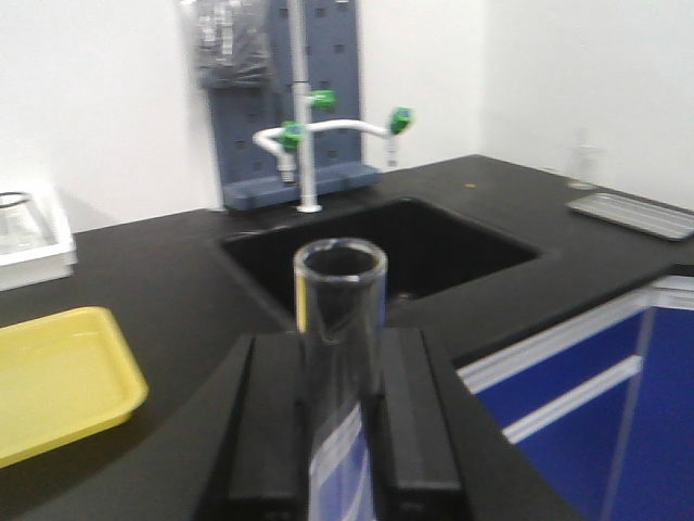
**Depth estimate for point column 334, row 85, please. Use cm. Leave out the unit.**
129.5

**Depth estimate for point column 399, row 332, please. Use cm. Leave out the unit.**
11.2

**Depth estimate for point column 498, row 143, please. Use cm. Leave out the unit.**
152.3

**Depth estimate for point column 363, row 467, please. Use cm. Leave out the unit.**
10.3

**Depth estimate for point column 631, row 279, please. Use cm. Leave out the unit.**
86.2

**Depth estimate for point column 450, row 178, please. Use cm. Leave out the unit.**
135.5

